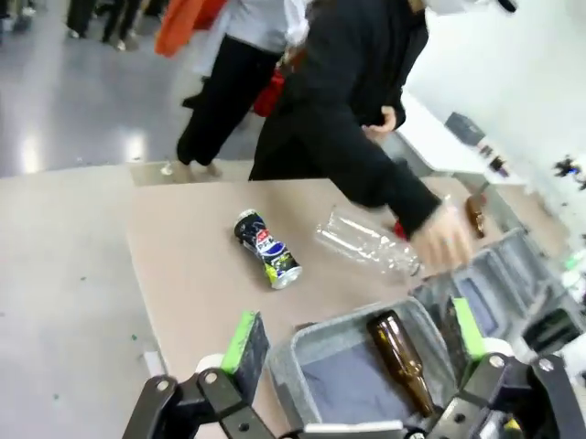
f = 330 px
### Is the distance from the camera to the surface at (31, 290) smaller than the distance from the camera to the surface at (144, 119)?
Yes

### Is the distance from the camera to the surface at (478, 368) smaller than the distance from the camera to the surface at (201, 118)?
Yes

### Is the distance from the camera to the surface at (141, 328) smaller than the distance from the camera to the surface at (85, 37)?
Yes

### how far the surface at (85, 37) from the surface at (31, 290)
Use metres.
Close to 2.71 meters.

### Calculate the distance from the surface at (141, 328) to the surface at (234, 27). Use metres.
Looks like 1.36 meters.

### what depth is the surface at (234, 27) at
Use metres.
It's about 1.31 meters away.

